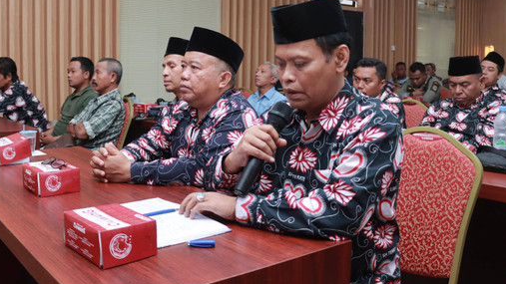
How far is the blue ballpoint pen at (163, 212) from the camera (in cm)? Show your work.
Opposite edges: (143, 215), (178, 208)
True size parallel to the image plane ≈ 9.7 cm
Size in pixels = √((178 − 143)² + (215 − 208)²) = 36 px
Focal length ≈ 490 px
Depth = focal length × true size ÷ size in pixels = 490 × 9.7 ÷ 36 = 132.0 cm
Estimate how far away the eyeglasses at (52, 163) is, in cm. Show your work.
Opposite edges: (45, 159), (65, 166)
True size parallel to the image plane ≈ 7.2 cm
Size in pixels = √((65 − 45)² + (166 − 159)²) = 21 px
Depth = focal length × true size ÷ size in pixels = 490 × 7.2 ÷ 21 = 168.0 cm
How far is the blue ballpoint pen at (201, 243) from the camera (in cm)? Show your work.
Opposite edges: (188, 243), (215, 243)
True size parallel to the image plane ≈ 5.9 cm
Size in pixels = 215 − 188 = 27 px
Depth = focal length × true size ÷ size in pixels = 490 × 5.9 ÷ 27 = 107.1 cm
